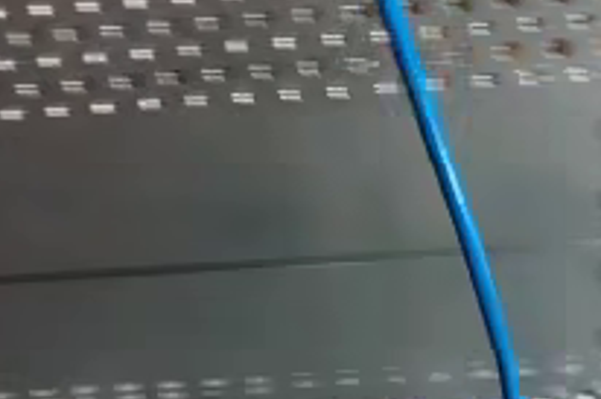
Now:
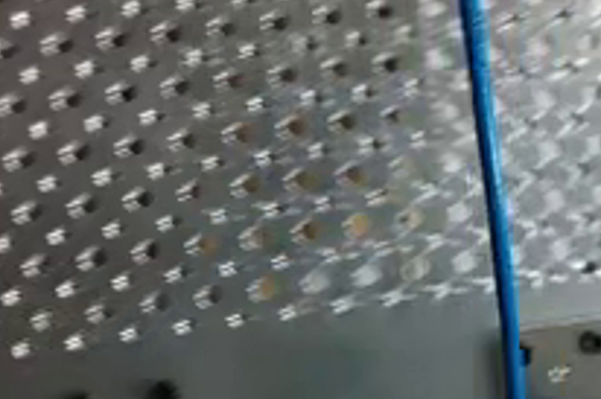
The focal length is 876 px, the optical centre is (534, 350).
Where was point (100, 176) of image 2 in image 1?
out of view
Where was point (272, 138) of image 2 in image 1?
out of view
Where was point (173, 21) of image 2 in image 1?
out of view
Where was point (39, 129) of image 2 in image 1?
out of view
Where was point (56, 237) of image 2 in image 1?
out of view
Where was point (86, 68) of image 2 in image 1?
out of view
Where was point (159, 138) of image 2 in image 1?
out of view
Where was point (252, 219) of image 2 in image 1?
out of view
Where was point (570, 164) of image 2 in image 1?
out of view
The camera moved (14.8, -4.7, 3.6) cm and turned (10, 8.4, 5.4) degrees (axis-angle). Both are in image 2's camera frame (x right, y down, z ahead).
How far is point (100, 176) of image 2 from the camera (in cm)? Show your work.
In image 1: out of view, so can't triangulate
Estimated depth ~ 33.5 cm
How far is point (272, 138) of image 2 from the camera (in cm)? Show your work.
In image 1: out of view, so can't triangulate
Estimated depth ~ 34.1 cm
